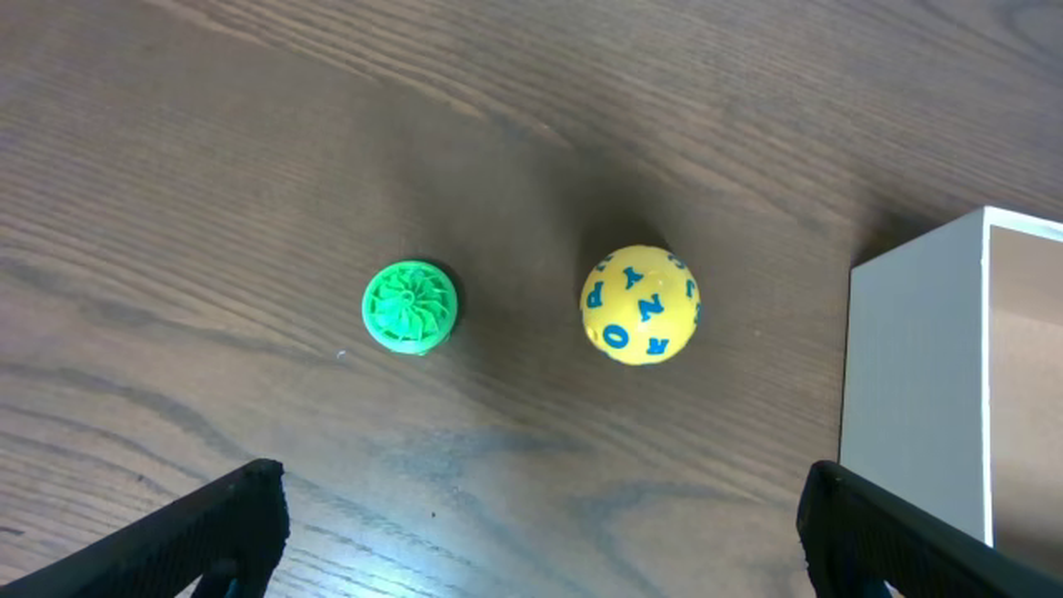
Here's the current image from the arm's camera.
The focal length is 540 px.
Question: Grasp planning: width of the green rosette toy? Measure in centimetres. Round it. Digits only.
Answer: 5

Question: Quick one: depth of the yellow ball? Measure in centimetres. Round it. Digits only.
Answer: 27

